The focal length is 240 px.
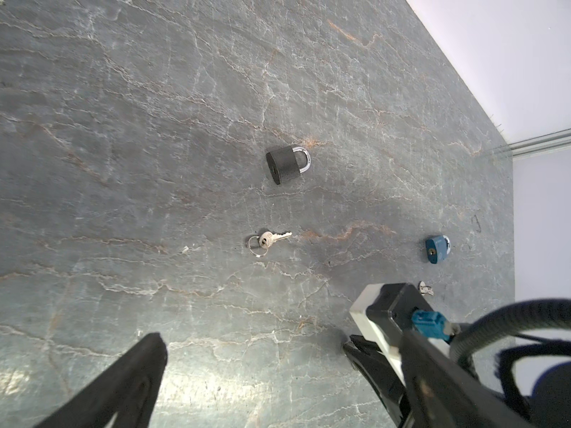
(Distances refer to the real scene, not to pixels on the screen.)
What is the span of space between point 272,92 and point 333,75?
0.352 ft

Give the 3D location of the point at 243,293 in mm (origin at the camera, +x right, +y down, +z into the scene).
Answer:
(-39, 68, 220)

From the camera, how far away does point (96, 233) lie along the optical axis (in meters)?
0.163

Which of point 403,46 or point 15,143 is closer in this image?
point 15,143

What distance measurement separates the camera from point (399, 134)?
1.280 ft

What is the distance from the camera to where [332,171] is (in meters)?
0.297

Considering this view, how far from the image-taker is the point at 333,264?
28.4cm

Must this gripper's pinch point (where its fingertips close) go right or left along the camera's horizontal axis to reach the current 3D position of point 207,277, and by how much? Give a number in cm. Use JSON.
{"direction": "left", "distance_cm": 6.3}

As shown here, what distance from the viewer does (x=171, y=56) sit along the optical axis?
0.202 m

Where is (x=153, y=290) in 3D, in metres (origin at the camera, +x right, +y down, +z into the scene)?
(-0.100, 0.055, 0.180)

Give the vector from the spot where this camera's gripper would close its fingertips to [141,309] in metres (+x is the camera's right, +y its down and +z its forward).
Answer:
(-0.102, 0.016, 0.080)

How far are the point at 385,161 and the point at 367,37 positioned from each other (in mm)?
178

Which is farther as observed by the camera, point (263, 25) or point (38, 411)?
point (263, 25)

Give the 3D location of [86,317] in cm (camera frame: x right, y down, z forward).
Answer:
(-13.4, 6.5, 15.6)

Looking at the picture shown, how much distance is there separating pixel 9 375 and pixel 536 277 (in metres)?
0.912

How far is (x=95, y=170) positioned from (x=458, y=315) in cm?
55.9

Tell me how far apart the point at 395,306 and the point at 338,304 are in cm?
12.8

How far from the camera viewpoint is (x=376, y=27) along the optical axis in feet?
1.257

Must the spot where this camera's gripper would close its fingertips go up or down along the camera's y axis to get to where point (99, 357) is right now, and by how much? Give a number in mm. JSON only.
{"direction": "down", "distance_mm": 41}

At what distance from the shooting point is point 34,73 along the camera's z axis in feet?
0.499

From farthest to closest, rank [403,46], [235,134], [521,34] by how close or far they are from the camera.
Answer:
1. [521,34]
2. [403,46]
3. [235,134]

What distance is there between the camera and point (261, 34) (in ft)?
0.843

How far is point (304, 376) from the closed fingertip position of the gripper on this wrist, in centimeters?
18.7

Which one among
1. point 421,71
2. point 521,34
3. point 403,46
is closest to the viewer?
point 403,46

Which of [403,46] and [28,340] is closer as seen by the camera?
[28,340]

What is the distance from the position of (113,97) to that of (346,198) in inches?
9.97

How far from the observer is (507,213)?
0.640 m
